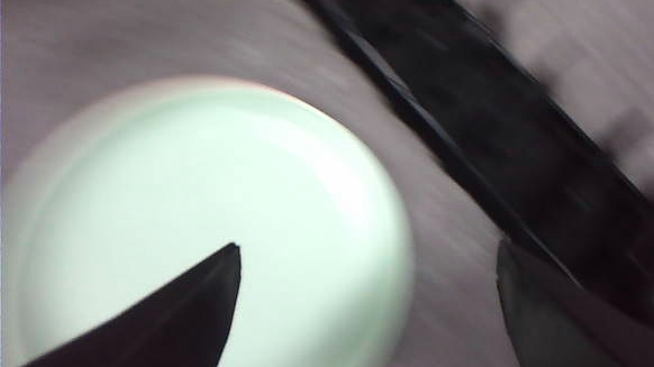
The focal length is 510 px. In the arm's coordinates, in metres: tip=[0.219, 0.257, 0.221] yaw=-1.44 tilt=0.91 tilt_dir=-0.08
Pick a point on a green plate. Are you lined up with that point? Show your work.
Green plate: pixel (226, 195)
Going straight down, the gripper lands at: (276, 350)
Offset right in the picture ≈ -0.041 m
Offset up in the picture ≈ 0.086 m
Picture right, in the arm's axes = (cos(yaw), sin(yaw)) = (cos(-1.44), sin(-1.44)) = (0.130, -0.991)
Picture up, in the arm's axes = (-sin(yaw), cos(yaw)) = (0.991, 0.130)
Move = offset right × picture right + offset up × picture up = -0.041 × (0.130, -0.991) + 0.086 × (0.991, 0.130) = (0.080, 0.052) m
New position = tip + move = (0.219, 0.257) + (0.080, 0.052) = (0.299, 0.309) m
Distance to move = √(0.080² + 0.052²) = 0.095 m
Lined up (within 0.02 m)? 0.095 ≥ 0.02, so no
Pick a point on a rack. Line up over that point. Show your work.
Rack: pixel (483, 118)
Going straight down, the gripper lands at: (276, 350)
Offset right in the picture ≈ 0.133 m
Offset up in the picture ≈ 0.163 m
Picture right, in the arm's axes = (cos(yaw), sin(yaw)) = (cos(-1.44), sin(-1.44)) = (0.130, -0.991)
Picture up, in the arm's axes = (-sin(yaw), cos(yaw)) = (0.991, 0.130)
Move = offset right × picture right + offset up × picture up = 0.133 × (0.130, -0.991) + 0.163 × (0.991, 0.130) = (0.179, -0.111) m
New position = tip + move = (0.219, 0.257) + (0.179, -0.111) = (0.398, 0.146) m
Distance to move = √(0.179² + (-0.111)²) = 0.211 m
Lined up already (within 0.02 m)? 0.211 ≥ 0.02, so no
